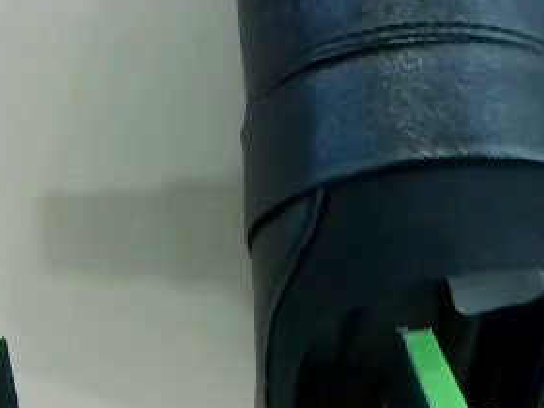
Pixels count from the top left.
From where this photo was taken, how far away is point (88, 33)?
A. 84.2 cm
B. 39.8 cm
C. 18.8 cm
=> C.
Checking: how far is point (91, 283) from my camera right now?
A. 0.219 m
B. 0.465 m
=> A.
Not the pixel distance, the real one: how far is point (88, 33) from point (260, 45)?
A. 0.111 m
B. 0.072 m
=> B.
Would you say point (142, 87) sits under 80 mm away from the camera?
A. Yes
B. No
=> B.
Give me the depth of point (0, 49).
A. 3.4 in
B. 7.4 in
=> B.
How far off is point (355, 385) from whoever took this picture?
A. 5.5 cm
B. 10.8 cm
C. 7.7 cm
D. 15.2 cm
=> D.
